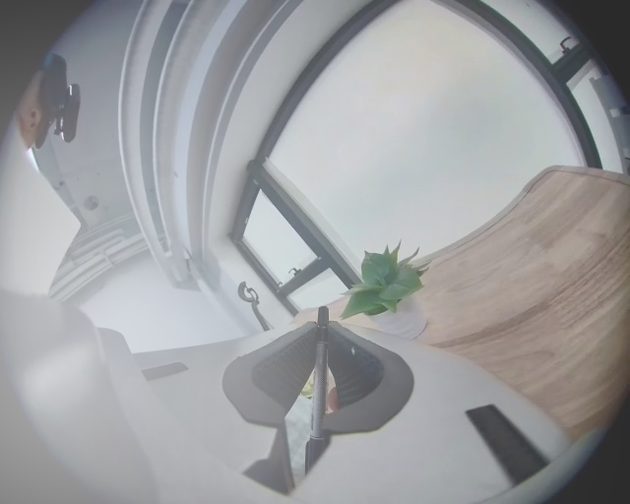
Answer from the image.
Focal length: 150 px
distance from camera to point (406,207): 67.6 cm.
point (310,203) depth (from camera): 95.4 cm.
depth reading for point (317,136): 72.8 cm.
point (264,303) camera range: 142.6 cm.
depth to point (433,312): 23.4 cm.
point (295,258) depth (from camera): 124.4 cm.
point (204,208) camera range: 109.0 cm.
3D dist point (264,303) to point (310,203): 109.6 cm.
